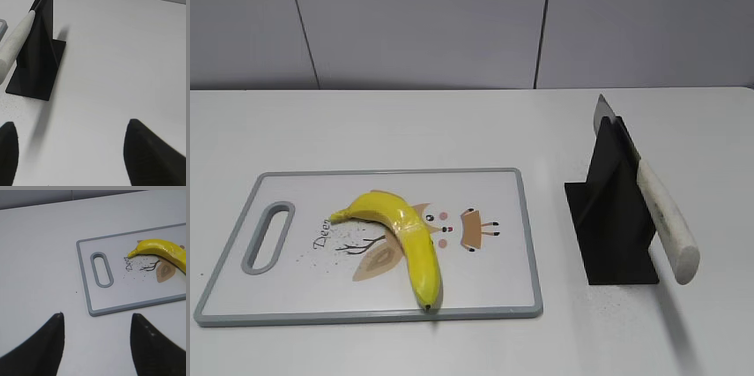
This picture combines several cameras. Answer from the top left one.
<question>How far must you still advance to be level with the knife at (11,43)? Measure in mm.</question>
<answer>181 mm</answer>
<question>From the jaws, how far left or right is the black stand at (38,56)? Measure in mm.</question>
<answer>left by 53 mm</answer>
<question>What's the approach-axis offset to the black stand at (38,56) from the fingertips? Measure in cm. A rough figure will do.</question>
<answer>29 cm</answer>
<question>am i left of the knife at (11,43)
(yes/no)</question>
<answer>no</answer>
